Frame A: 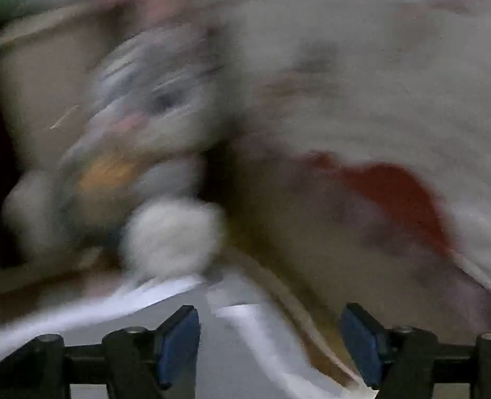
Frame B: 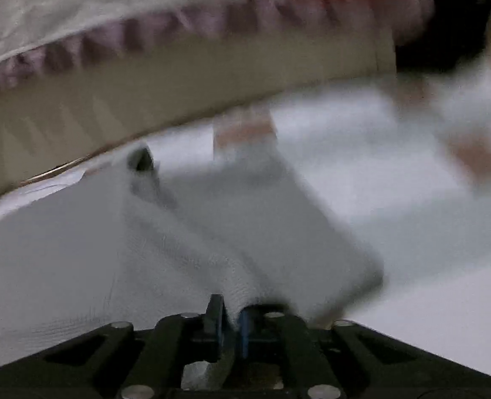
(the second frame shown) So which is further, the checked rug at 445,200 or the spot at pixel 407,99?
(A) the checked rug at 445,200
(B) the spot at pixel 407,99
(B) the spot at pixel 407,99
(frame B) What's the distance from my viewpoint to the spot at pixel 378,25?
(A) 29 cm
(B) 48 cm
(A) 29 cm
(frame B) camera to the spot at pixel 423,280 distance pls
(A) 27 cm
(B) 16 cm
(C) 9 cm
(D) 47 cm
(B) 16 cm
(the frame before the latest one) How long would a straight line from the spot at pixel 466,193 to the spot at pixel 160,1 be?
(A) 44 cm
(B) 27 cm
(A) 44 cm
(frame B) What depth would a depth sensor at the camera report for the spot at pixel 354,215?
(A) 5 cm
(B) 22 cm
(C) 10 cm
(B) 22 cm
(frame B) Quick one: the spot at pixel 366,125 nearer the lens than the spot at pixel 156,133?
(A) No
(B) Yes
(B) Yes
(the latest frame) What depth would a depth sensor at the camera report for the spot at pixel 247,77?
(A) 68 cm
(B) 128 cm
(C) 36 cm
(C) 36 cm
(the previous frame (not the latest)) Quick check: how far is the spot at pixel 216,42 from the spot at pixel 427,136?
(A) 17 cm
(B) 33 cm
(B) 33 cm
